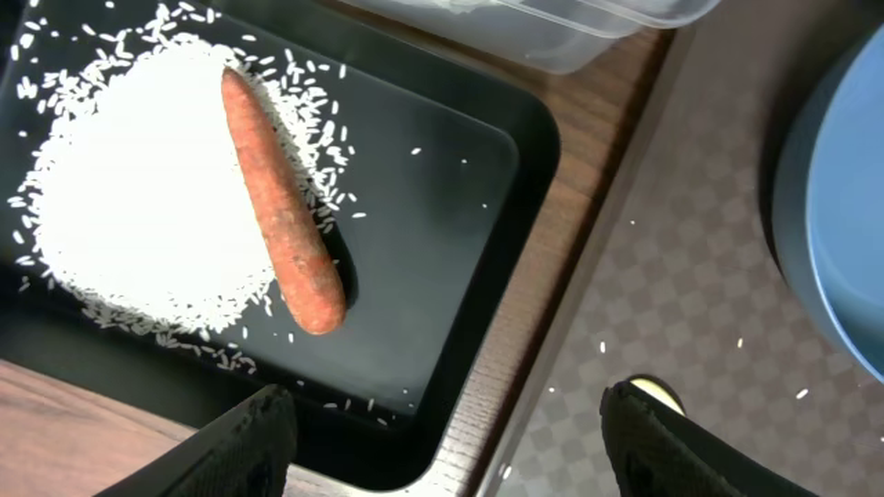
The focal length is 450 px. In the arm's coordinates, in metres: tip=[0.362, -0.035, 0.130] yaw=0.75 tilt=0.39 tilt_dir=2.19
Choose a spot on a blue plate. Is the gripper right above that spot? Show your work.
Blue plate: at (830, 173)
Spot straight below the gripper: (428, 297)
Offset right in the picture: about 0.206 m
Offset up in the picture: about 0.066 m
Picture right, in the arm's axes = (cos(yaw), sin(yaw)) = (cos(0.75), sin(0.75)) = (0.732, 0.682)
Picture up, in the arm's axes = (-sin(yaw), cos(yaw)) = (-0.682, 0.732)
Move = offset right * picture right + offset up * picture up = 0.206 * (0.732, 0.682) + 0.066 * (-0.682, 0.732) = (0.106, 0.189) m
New position = tip + move = (0.362, -0.035) + (0.106, 0.189) = (0.468, 0.154) m
Distance to move = sqrt(0.106^2 + 0.189^2) = 0.217 m
Lined up (within 0.02 m)? 0.217 >= 0.02, so no
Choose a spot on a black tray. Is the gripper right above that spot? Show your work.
Black tray: at (428, 254)
Spot straight below the gripper: (428, 297)
Offset right in the picture: about 0.000 m
Offset up in the picture: about 0.022 m
Picture right, in the arm's axes = (cos(yaw), sin(yaw)) = (cos(0.75), sin(0.75)) = (0.732, 0.682)
Picture up, in the arm's axes = (-sin(yaw), cos(yaw)) = (-0.682, 0.732)
Move = offset right * picture right + offset up * picture up = 0.000 * (0.732, 0.682) + 0.022 * (-0.682, 0.732) = (-0.015, 0.016) m
New position = tip + move = (0.362, -0.035) + (-0.015, 0.016) = (0.347, -0.019) m
Distance to move = sqrt((-0.015)^2 + 0.016^2) = 0.022 m
Lined up (within 0.02 m)? 0.022 >= 0.02, so no
